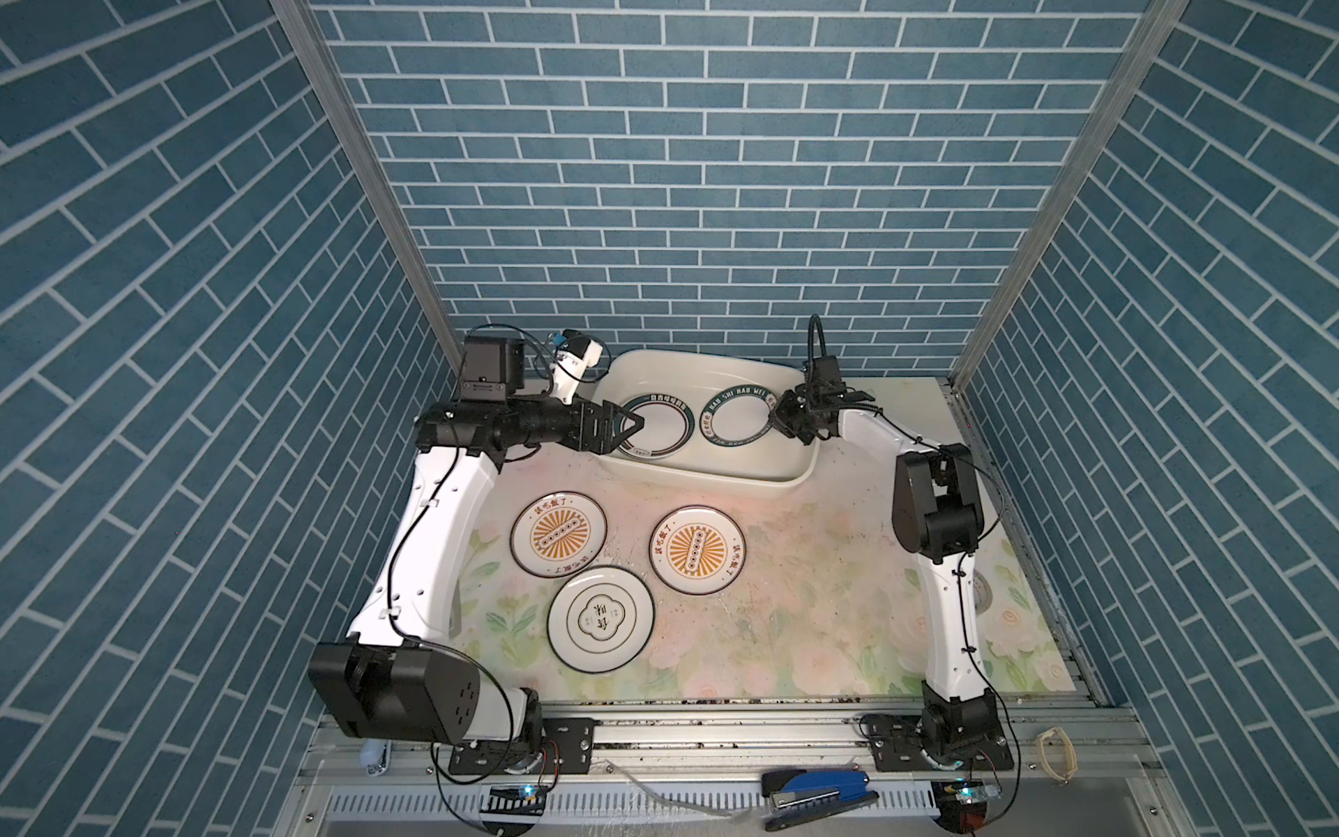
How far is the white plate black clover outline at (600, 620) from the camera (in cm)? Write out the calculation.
True size ≈ 18.3 cm
Opposite edges: (546, 620), (655, 620)
Size in the image = 655 − 546 = 109 px
Focal length ≈ 510 px
Depth = focal length × true size ÷ size in the image = 510 × 18.3 ÷ 109 = 85.6 cm
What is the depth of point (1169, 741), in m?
0.73
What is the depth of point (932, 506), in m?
0.63
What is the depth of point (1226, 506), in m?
0.64
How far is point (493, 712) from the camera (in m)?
0.57
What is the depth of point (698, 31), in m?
0.73
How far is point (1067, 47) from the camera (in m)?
0.76
